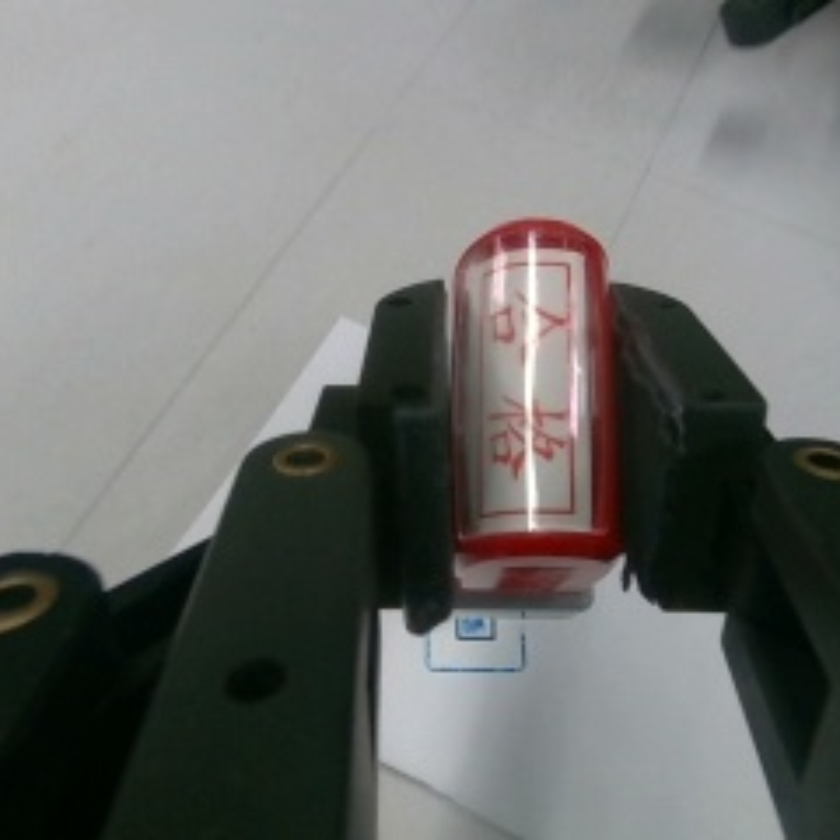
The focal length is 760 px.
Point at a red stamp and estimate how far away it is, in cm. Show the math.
Location: (530, 397)
Edge pixels: (532, 218), (538, 593)
Apparent span = √((538 - 532)² + (593 - 218)²) = 375 px
Actual span ≈ 5.2 cm
Distance from the camera = focal length × actual span / apparent span = 760 × 5.2 / 375 = 10.5 cm
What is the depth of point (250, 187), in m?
0.243
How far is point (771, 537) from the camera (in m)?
0.075
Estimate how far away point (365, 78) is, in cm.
27.4
